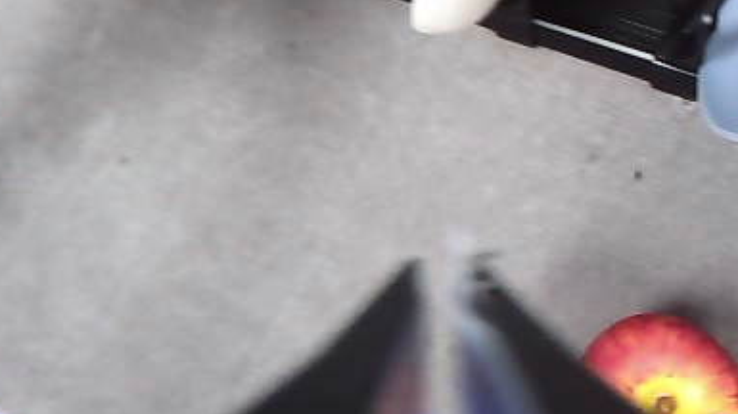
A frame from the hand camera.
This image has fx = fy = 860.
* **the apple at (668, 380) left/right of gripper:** right
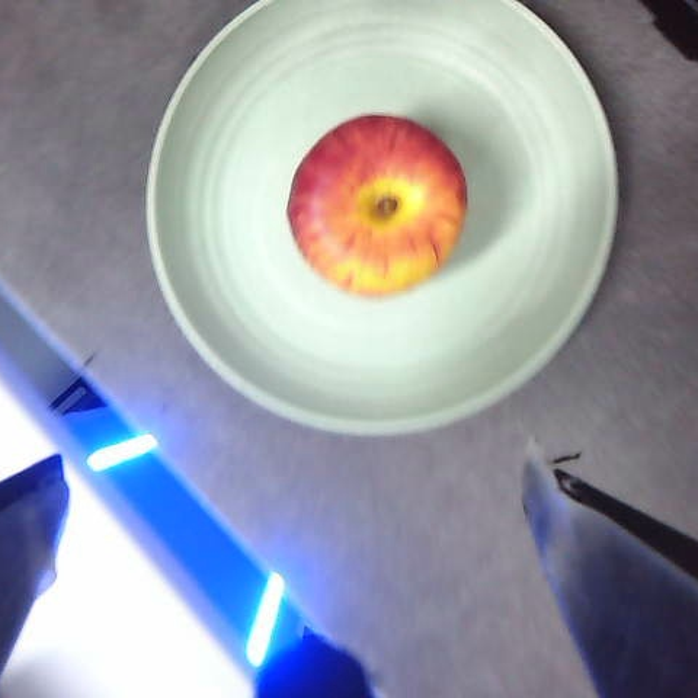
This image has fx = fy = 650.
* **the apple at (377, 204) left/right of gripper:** right
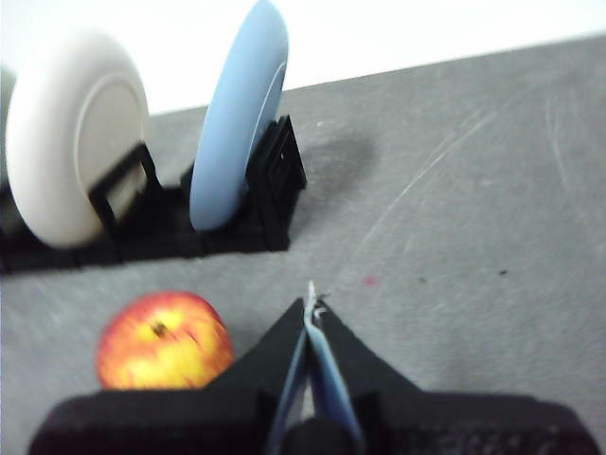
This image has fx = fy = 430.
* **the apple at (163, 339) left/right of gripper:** left
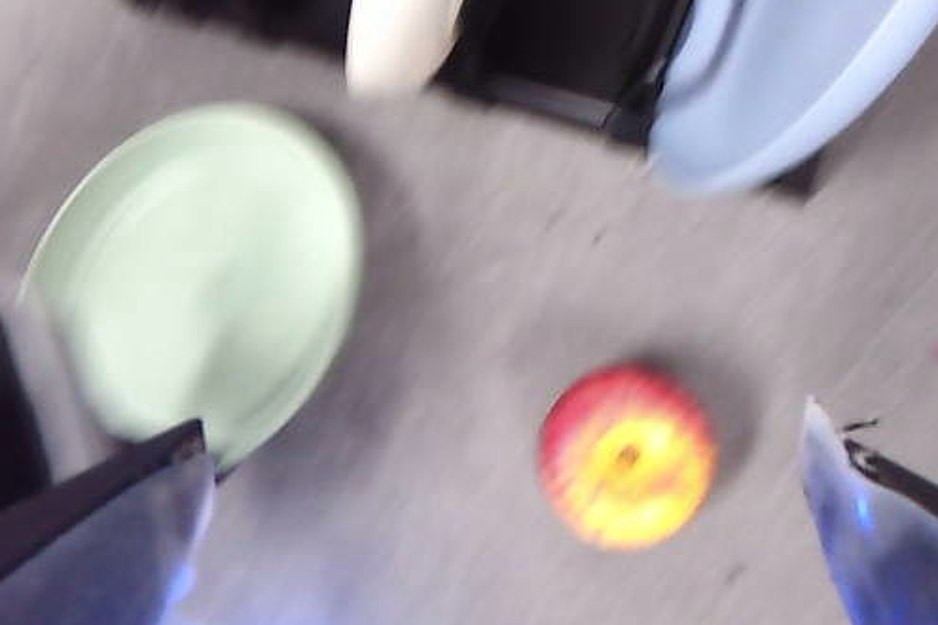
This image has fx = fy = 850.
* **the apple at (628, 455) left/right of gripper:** right
